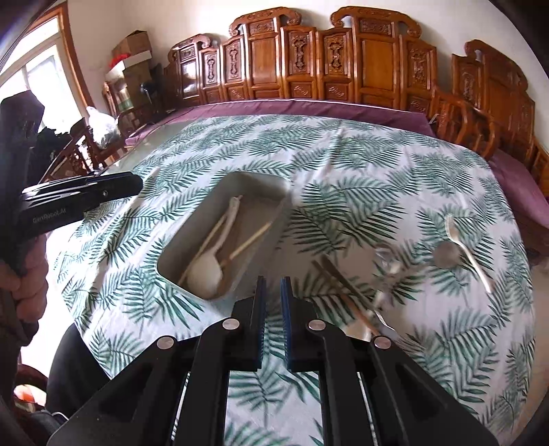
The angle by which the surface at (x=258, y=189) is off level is 79°.
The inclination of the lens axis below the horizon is 47°.
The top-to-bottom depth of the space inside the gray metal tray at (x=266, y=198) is 51 mm.
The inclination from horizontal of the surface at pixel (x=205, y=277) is 19°.
